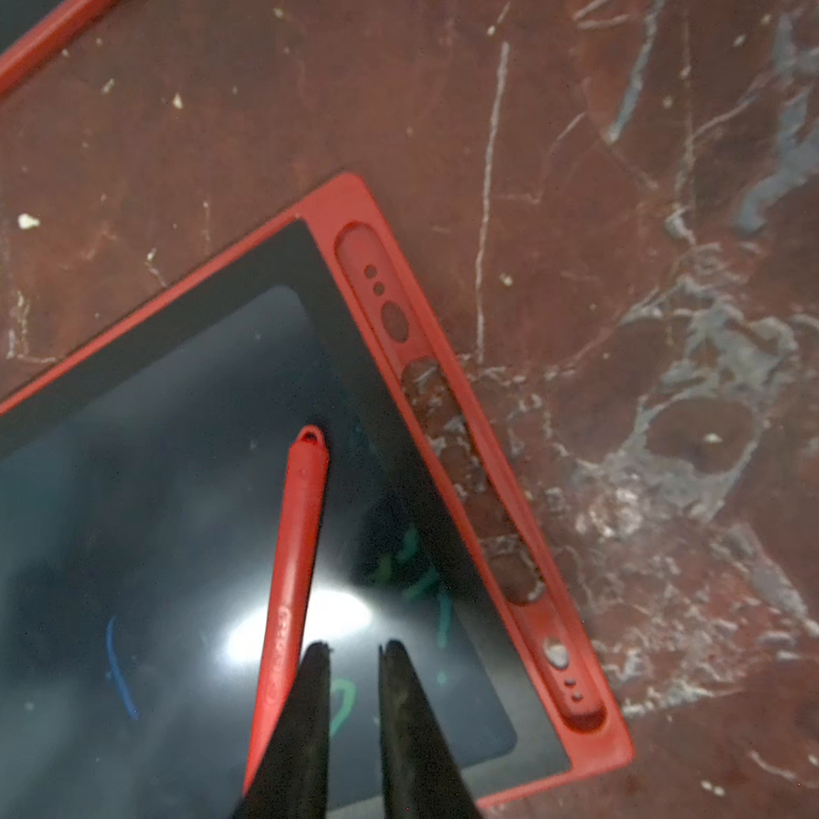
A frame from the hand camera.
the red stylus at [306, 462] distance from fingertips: 4.1 cm
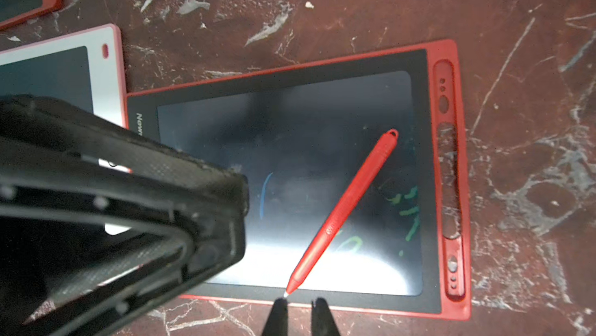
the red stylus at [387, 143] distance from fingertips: 9.8 cm
